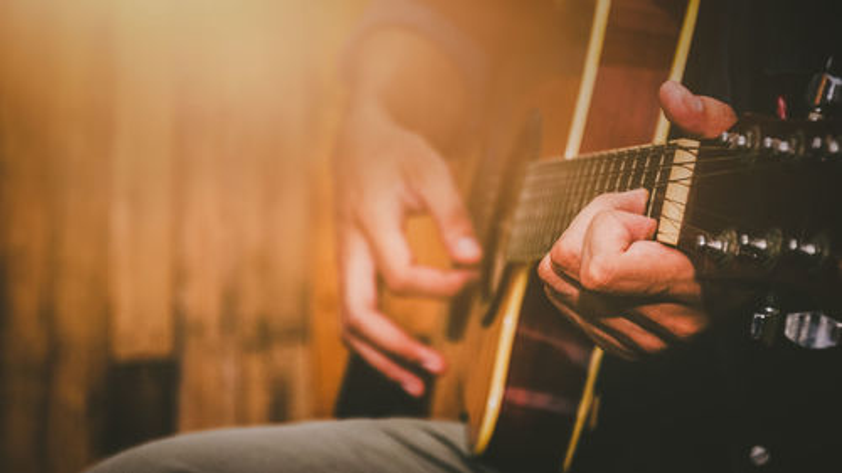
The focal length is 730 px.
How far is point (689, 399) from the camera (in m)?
0.425
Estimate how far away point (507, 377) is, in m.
0.500
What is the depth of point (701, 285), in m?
0.354
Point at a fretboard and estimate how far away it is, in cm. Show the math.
Position in the image: (596, 179)
Endpoints: (512, 217), (694, 164)
Size in the image = √((694 - 512)² + (217 - 164)²) = 190 px
True size ≈ 11.0 cm
Depth = focal length × true size / size in the image = 730 × 11.0 / 190 = 42.3 cm
